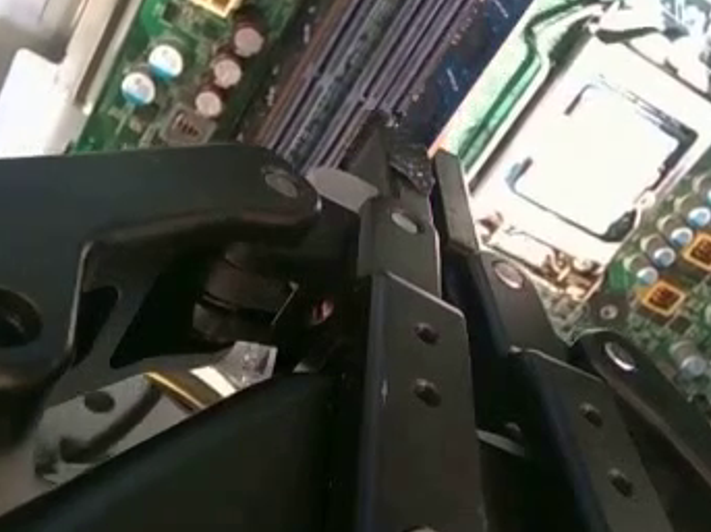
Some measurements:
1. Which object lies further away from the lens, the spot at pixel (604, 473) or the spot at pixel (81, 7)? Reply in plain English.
From the camera's viewpoint, the farther of the spot at pixel (604, 473) and the spot at pixel (81, 7) is the spot at pixel (81, 7).
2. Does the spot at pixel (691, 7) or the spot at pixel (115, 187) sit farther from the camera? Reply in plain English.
From the camera's viewpoint, the farther of the spot at pixel (691, 7) and the spot at pixel (115, 187) is the spot at pixel (691, 7).
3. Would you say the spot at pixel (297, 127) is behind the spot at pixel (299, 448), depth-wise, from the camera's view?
yep
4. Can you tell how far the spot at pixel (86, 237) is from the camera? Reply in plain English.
In camera coordinates, the spot at pixel (86, 237) has a depth of 84 millimeters.
